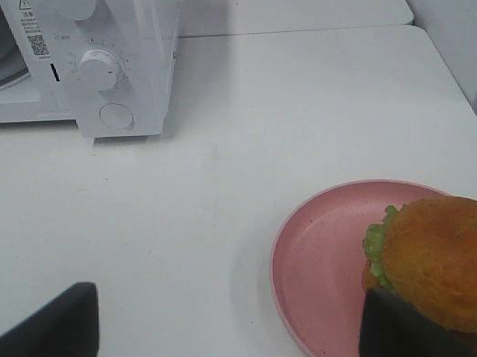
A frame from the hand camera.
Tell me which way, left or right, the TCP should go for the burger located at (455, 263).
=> With respect to the fingers, the burger located at (455, 263) is located on the right.
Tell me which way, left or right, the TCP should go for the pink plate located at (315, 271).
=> With respect to the fingers, the pink plate located at (315, 271) is located on the right.
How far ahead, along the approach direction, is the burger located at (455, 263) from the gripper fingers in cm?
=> The forward distance from the fingertips along the gripper's axis to the burger located at (455, 263) is 15.6 cm.
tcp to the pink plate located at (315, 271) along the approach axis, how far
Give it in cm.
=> In the gripper's forward direction, the gap from the tips to the pink plate located at (315, 271) measures 24.8 cm.
